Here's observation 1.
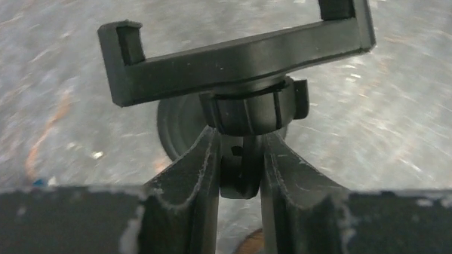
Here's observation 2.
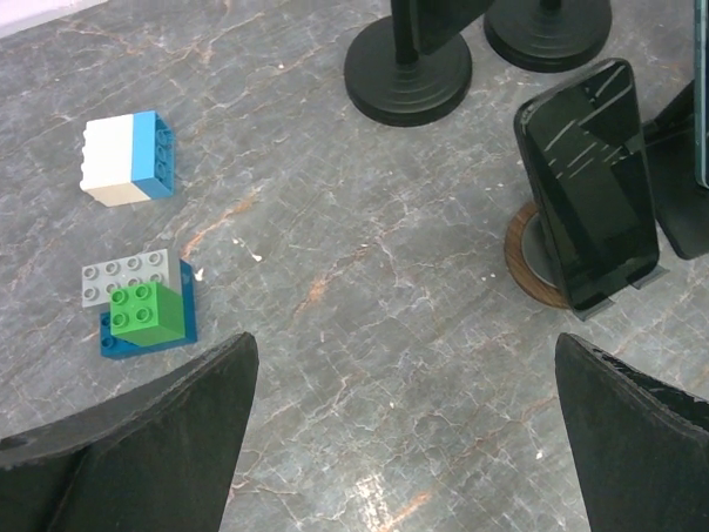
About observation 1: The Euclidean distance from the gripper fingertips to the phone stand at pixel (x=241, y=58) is 5.9 centimetres.
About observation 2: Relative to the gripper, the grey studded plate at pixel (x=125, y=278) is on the left.
